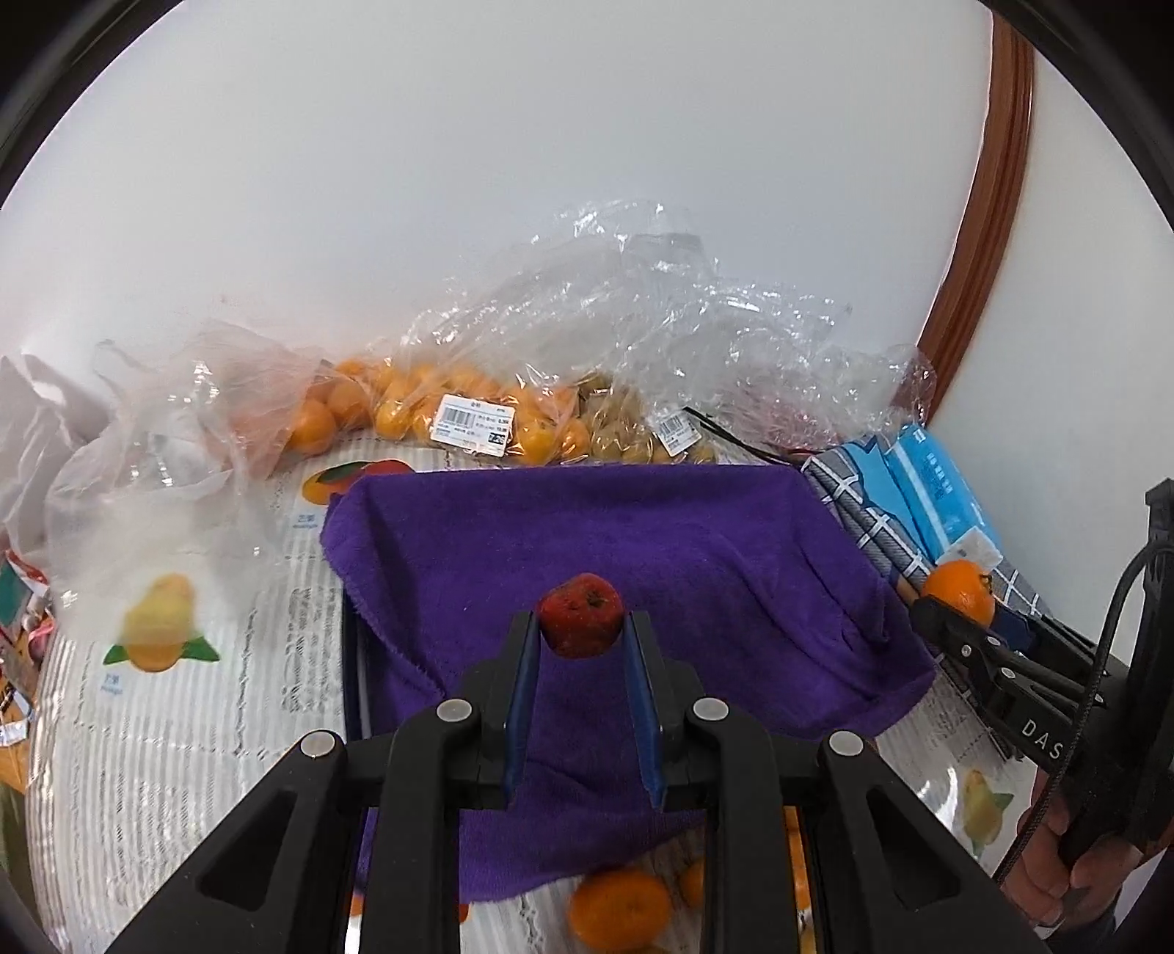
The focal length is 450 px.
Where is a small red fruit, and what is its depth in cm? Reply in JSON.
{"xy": [580, 614], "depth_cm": 11.5}
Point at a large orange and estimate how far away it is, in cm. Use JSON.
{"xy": [960, 584], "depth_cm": 14.7}
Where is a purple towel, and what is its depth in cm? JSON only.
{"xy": [752, 584], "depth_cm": 27.8}
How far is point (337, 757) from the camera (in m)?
0.060
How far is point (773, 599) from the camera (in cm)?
27.3
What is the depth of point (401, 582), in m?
0.224
